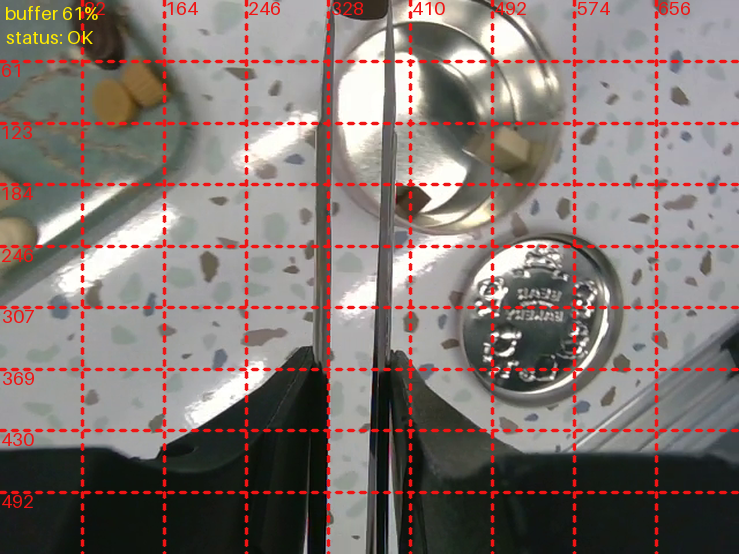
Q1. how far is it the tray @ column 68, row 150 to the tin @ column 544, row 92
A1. 0.287 m

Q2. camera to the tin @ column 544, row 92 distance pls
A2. 0.270 m

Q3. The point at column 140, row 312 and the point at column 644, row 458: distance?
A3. 0.314 m

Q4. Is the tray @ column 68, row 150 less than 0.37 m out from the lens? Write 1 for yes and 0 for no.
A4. 1

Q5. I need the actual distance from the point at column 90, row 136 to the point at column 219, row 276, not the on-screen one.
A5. 0.112 m

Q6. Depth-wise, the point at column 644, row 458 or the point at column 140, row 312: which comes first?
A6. the point at column 644, row 458

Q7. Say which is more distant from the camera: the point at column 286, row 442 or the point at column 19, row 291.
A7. the point at column 19, row 291

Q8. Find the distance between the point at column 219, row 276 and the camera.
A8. 0.300 m

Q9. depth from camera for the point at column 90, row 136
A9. 0.266 m

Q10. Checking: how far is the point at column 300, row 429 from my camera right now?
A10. 0.105 m

